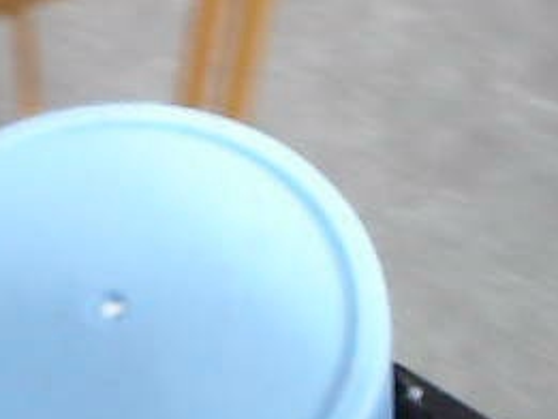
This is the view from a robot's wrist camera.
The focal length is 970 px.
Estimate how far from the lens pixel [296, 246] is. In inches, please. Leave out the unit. 3.8
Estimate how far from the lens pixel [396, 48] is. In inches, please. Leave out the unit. 15.3
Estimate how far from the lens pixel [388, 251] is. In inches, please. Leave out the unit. 12.9
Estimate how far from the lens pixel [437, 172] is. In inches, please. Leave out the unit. 13.8
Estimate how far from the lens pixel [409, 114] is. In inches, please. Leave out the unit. 14.5
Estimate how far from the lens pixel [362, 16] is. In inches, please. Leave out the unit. 15.7
